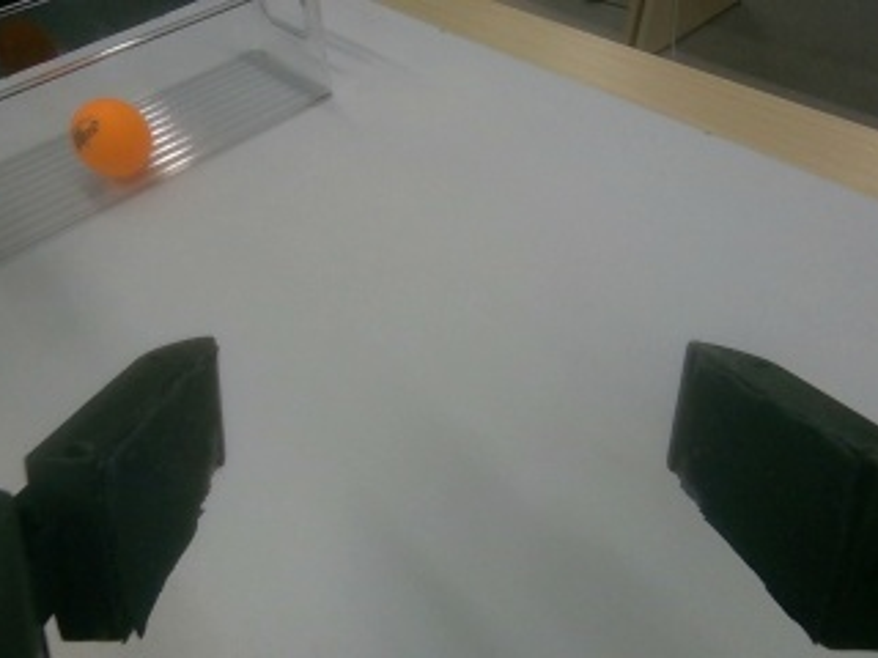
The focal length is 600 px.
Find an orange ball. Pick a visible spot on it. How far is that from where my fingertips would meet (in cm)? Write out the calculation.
Where the fingertips would meet: pixel (438, 374), depth ≈ 11.2 cm
Orange ball: pixel (108, 130), depth ≈ 29.9 cm
Forward = object depth - fingertip depth = 29.9 - 11.2 = 18.7 cm
Right of the fingertips ≈ -15.1 cm
Down from the fingertips ≈ -11.0 cm
Total distance = √(forward² + right² + down²) = √(18.7² + (-15.1)² + (-11.0)²) = 26.4 cm
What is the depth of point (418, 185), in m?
0.310
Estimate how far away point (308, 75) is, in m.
0.358
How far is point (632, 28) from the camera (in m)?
1.615
